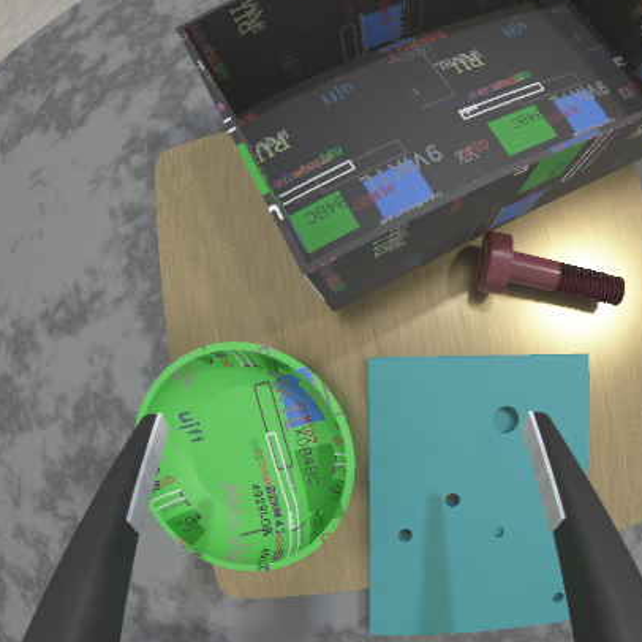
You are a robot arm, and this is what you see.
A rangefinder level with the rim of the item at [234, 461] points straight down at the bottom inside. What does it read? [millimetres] 27 mm
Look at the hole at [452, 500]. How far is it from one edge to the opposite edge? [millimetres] 7 mm
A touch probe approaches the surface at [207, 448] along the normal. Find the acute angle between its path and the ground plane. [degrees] 90 deg
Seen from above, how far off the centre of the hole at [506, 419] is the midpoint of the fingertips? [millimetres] 71 mm
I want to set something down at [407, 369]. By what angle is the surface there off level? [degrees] 0 deg
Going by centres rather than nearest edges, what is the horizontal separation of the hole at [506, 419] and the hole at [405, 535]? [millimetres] 77 mm
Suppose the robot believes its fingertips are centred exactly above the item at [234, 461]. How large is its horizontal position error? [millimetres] 65 mm
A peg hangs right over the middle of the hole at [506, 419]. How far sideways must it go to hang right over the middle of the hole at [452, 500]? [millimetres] 48 mm
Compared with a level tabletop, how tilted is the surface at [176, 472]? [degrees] 45 deg
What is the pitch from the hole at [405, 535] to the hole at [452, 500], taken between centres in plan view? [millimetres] 30 mm
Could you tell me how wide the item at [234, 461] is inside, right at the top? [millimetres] 104 mm
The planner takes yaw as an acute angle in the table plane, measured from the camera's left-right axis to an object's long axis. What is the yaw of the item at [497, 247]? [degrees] 11 deg
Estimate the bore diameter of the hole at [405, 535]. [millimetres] 7 mm
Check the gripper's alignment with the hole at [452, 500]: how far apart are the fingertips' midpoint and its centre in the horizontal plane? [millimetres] 67 mm
